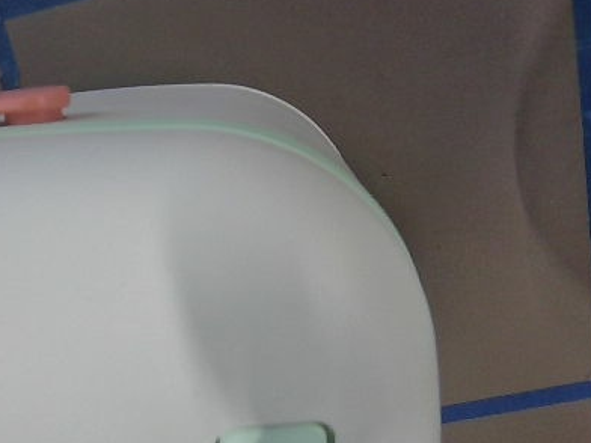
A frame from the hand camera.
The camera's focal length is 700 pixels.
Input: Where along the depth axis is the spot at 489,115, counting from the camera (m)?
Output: 0.312m
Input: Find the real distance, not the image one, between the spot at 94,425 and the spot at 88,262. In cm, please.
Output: 3.5cm
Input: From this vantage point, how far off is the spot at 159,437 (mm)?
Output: 143mm
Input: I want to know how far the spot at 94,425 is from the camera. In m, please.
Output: 0.142m
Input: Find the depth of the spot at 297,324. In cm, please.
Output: 14.3cm
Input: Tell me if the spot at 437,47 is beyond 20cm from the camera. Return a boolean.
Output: true
